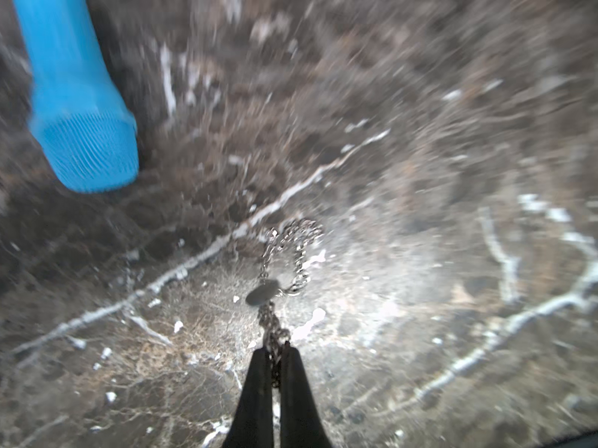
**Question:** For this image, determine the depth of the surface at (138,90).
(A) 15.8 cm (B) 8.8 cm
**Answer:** A

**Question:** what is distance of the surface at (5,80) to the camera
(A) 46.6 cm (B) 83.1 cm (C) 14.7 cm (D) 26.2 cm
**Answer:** C

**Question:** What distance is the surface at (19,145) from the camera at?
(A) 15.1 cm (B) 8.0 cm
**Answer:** A

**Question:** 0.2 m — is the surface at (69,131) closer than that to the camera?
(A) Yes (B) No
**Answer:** A

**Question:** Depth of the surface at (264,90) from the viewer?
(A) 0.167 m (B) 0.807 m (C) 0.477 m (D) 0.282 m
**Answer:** A

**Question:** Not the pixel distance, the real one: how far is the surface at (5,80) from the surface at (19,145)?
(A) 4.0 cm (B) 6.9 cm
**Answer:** A

